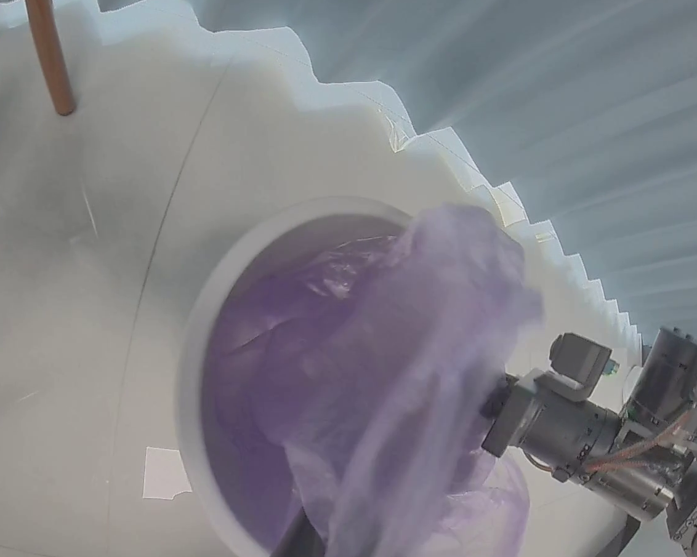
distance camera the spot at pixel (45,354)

9.7 inches.

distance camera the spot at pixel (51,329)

10.1 inches.

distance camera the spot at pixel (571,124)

20.1 inches.

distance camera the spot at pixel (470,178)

27.8 inches.

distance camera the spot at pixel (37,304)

10.0 inches.

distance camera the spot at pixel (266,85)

18.9 inches.

